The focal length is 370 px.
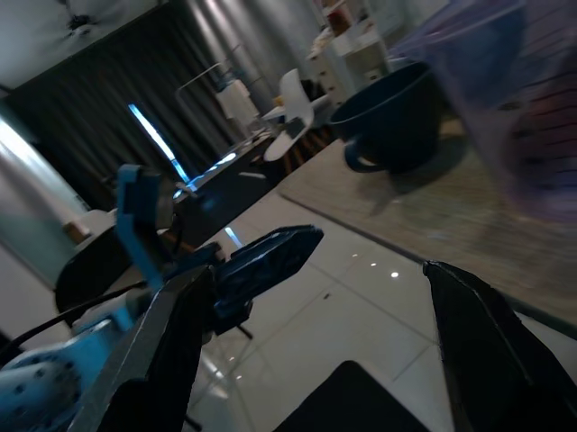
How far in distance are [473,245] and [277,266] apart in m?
0.11

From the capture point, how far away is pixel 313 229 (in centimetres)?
25.1

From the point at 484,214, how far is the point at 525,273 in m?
0.05

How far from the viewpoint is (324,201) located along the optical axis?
0.33 metres

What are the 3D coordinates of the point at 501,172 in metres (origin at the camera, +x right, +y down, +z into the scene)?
(0.099, -0.017, 0.169)

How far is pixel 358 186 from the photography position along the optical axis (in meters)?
0.32

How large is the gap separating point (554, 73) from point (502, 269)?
0.08 m

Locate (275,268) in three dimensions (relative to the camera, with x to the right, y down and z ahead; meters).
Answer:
(-0.008, 0.037, 0.227)

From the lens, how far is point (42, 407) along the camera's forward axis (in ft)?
0.71

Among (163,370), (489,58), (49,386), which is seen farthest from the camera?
(49,386)

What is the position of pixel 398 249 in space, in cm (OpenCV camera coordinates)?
(6.6, 2.4, 21.9)

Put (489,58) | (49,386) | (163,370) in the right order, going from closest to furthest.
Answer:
(163,370) < (489,58) < (49,386)

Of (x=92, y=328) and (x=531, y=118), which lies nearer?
(x=531, y=118)

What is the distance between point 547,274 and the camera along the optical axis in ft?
0.47

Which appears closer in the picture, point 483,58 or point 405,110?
point 483,58

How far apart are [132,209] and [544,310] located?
212mm

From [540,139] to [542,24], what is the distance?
0.04m

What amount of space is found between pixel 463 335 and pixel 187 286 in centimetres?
6.4

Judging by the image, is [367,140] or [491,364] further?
[367,140]

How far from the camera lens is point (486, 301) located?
0.08m

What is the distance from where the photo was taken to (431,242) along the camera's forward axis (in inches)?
7.81

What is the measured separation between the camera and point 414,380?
0.95 metres

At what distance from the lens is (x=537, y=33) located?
0.12m
